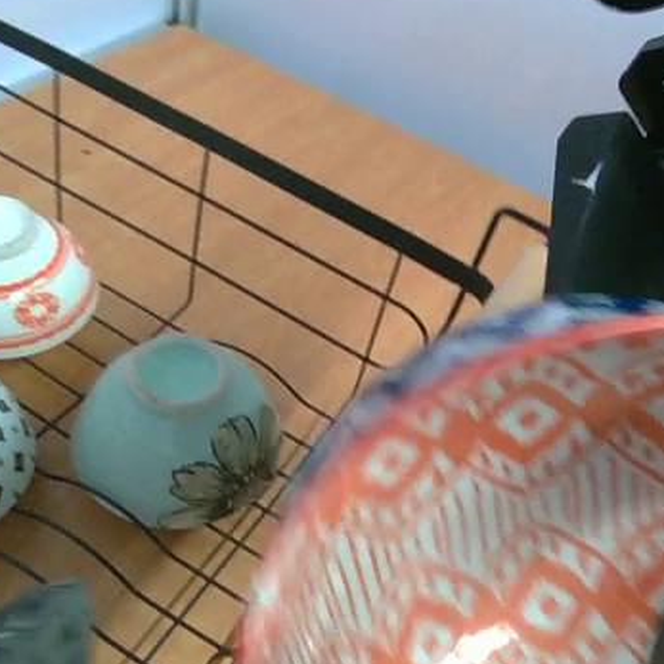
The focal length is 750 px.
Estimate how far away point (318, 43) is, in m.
0.820
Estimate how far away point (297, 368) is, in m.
0.531
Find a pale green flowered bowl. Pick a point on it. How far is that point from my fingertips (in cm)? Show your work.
Where the fingertips would meet: pixel (370, 629), depth ~ 9.5 cm
Pale green flowered bowl: pixel (173, 425), depth ~ 38.5 cm
Ahead = object depth - fingertip depth = 38.5 - 9.5 = 29.0 cm
Right of the fingertips ~ -9.9 cm
Down from the fingertips ~ -0.2 cm
Straight-line distance = sqrt(ahead**2 + right**2 + down**2) = sqrt(29.0**2 + (-9.9)**2 + (-0.2)**2) = 30.6 cm
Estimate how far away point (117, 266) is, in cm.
55.8
